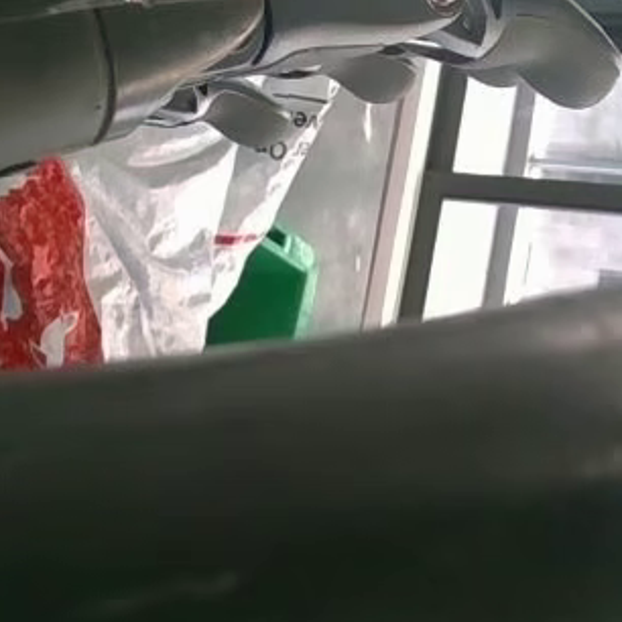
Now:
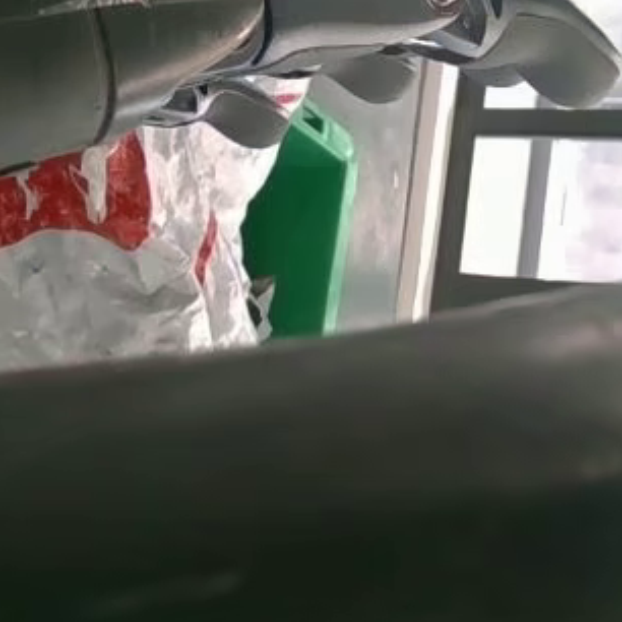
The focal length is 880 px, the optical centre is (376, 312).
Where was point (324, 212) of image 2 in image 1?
[284, 313]
